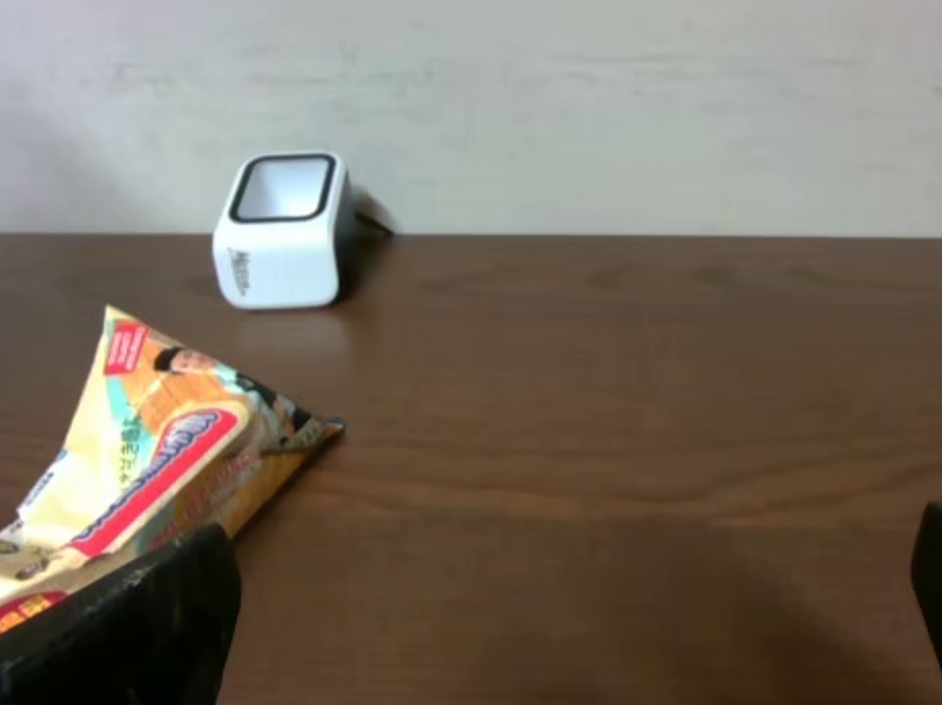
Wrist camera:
Q: If the white barcode scanner seen at (285, 231) were pushed to the left in the image, would it end up nearer the photo's centre?
[A] yes
[B] no
A: B
Q: Scanning this photo from bottom to top, which of the white barcode scanner seen at (285, 231) or the snack packet seen at (189, 442) do you reach last?
[A] the white barcode scanner
[B] the snack packet
A: A
Q: Suppose someone stood far beyond both objects, looking straight back toward the camera. Which would be farther from them, the white barcode scanner seen at (285, 231) or the snack packet seen at (189, 442)?
[A] the white barcode scanner
[B] the snack packet
A: B
Q: If pixel size alone were used to judge real size, would that method underestimate or overestimate the snack packet seen at (189, 442) relative to the white barcode scanner seen at (285, 231)?
[A] underestimate
[B] overestimate
A: B
